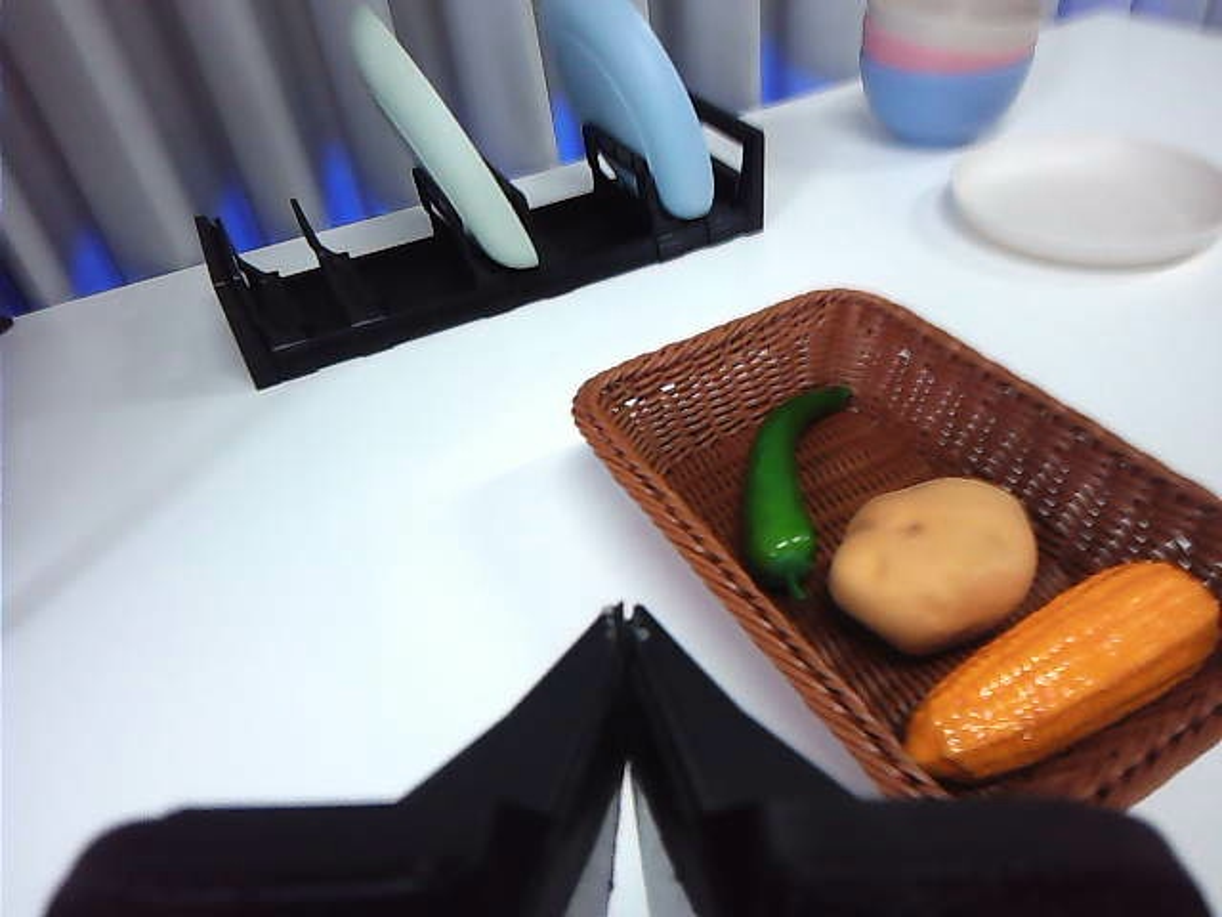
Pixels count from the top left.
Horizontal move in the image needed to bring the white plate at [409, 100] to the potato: right.
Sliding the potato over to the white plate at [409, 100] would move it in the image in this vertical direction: up.
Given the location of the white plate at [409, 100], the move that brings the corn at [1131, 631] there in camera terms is 30.6 centimetres to the left, 27.1 centimetres up and 20.0 centimetres forward.
